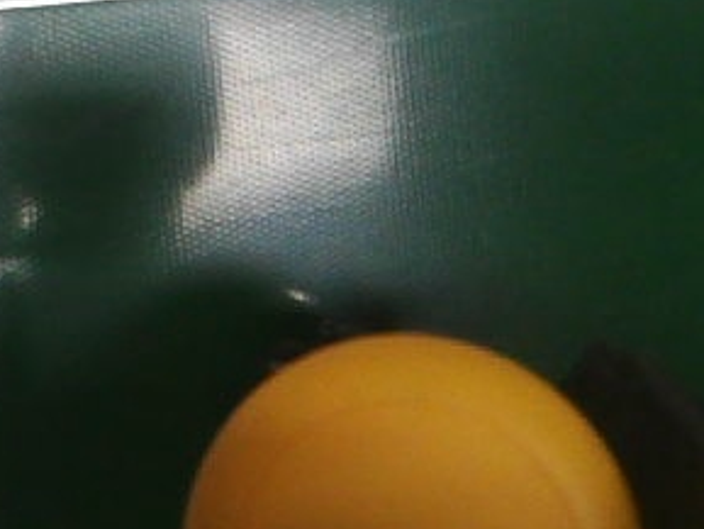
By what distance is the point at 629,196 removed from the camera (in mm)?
183

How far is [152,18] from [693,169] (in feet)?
0.276

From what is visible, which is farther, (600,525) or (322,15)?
(322,15)

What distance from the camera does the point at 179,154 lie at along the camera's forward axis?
0.170 meters

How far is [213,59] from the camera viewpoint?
0.170 metres

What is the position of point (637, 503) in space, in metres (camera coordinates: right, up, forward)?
(0.024, -0.020, 0.108)

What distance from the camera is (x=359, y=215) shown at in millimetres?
176

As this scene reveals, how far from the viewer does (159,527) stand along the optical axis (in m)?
0.173

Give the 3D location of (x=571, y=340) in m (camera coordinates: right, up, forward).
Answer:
(0.032, -0.011, 0.183)

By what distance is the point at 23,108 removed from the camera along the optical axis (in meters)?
0.166

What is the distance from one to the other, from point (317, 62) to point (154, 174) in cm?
2.9

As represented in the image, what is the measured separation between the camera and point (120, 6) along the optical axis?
0.167m

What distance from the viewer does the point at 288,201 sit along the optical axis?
0.571 feet

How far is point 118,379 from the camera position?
0.561ft

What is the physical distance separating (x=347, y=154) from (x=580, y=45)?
0.128ft

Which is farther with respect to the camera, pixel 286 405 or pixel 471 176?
pixel 471 176

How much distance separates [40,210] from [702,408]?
9.9cm

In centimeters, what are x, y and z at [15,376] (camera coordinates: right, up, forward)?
(-4.8, -1.6, 16.8)

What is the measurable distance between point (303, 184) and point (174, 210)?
0.019m

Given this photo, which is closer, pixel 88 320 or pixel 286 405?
pixel 286 405

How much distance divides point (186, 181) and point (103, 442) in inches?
1.54
